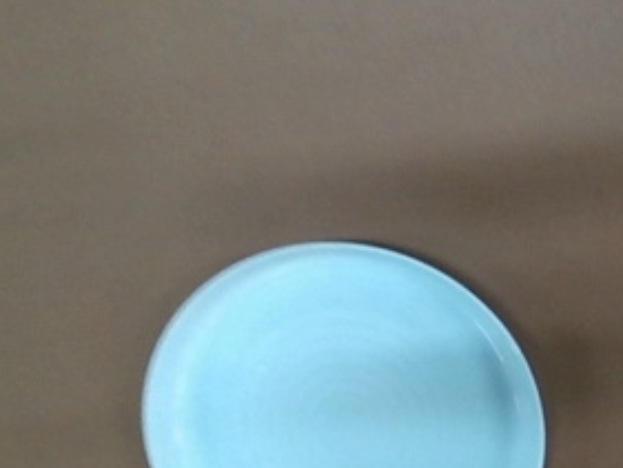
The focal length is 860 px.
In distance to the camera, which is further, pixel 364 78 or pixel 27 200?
pixel 27 200

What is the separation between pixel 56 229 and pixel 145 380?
0.08m

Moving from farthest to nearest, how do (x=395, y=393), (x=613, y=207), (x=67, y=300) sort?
(x=67, y=300), (x=395, y=393), (x=613, y=207)

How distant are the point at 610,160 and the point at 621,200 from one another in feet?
0.06

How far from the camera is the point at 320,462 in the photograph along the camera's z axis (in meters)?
0.41

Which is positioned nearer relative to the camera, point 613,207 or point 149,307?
point 613,207

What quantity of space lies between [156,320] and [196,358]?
0.086ft

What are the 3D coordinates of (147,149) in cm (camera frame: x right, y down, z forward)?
(-7.1, -3.6, 39.6)

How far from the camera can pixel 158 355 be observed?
40.9 cm

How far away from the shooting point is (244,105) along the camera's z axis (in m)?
0.38

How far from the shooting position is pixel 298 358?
40.0cm

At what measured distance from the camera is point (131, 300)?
0.41 meters

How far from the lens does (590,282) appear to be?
36.4 cm

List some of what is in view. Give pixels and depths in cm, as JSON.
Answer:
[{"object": "light blue plate", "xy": [344, 455], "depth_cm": 40.5}]

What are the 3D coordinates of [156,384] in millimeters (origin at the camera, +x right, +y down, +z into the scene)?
(-72, 71, 411)

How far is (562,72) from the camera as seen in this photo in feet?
1.14

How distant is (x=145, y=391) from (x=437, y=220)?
0.16m

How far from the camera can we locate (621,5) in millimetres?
338
